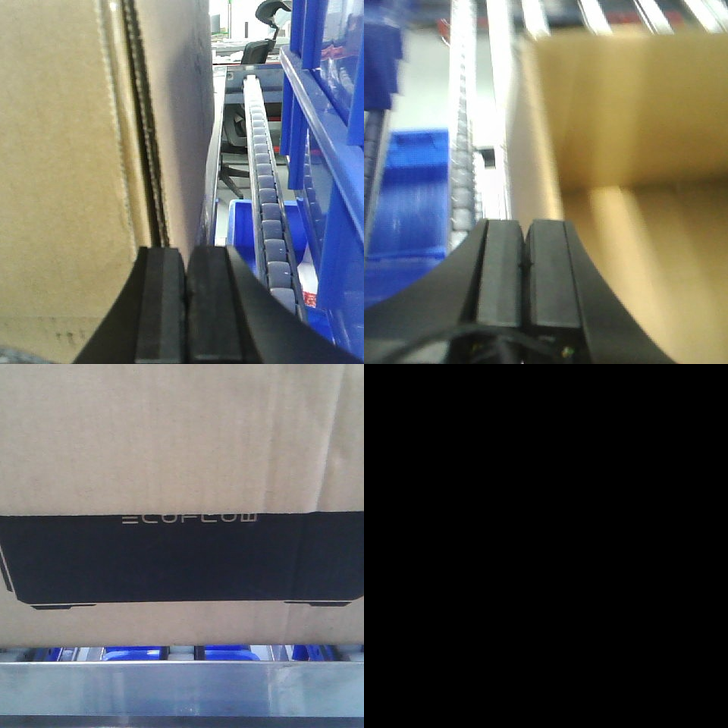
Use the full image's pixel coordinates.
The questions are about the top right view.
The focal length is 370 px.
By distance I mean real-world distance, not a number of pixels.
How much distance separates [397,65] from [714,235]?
1.596 ft

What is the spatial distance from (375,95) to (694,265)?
50.6 cm

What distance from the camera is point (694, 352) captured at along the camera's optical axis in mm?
401

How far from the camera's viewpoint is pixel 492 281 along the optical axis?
0.288ft

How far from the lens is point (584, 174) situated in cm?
46.8

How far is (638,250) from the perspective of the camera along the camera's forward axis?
44.4cm

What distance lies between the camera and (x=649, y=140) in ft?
1.417

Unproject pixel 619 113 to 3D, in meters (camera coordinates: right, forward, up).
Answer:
(0.075, 0.389, 0.071)

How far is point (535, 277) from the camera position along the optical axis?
8.8 cm

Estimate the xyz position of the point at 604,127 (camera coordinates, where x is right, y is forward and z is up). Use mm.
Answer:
(62, 402, 59)

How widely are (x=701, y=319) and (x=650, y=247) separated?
0.291 feet

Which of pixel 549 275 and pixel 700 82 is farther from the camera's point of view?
pixel 700 82

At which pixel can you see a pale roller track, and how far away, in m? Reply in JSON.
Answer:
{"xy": [462, 167], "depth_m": 0.552}

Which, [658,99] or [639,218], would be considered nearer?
[658,99]

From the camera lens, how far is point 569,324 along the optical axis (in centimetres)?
7.6

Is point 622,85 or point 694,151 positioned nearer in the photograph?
point 622,85

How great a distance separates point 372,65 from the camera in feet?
1.648

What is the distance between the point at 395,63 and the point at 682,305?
1.595ft
